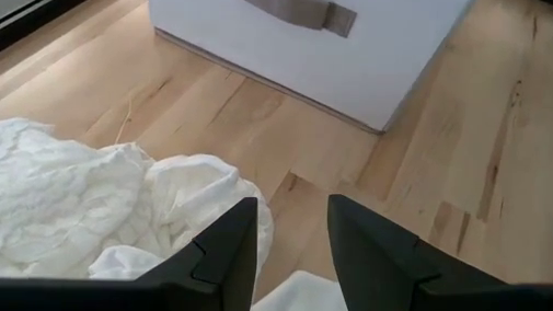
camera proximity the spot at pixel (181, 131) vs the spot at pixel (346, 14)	The spot at pixel (346, 14)
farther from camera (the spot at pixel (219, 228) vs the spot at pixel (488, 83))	The spot at pixel (488, 83)
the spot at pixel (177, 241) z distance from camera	25.6 centimeters
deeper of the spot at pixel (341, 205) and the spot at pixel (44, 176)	The spot at pixel (44, 176)
